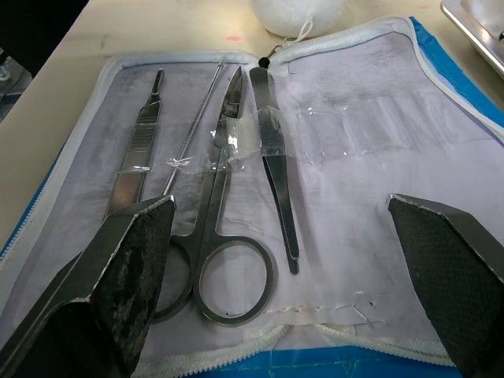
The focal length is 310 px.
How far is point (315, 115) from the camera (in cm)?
12.5
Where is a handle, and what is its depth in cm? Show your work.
Pixel: (221, 242)
Edge pixels: (224, 325), (244, 237)
Size in the image = sqrt((244 - 224)**2 + (325 - 237)**2) = 90 px
True size ~ 2.6 cm
Depth = focal length * true size / size in the image = 310 * 2.6 / 90 = 9.0 cm
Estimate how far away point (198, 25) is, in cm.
19.5
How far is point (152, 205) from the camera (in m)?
0.086
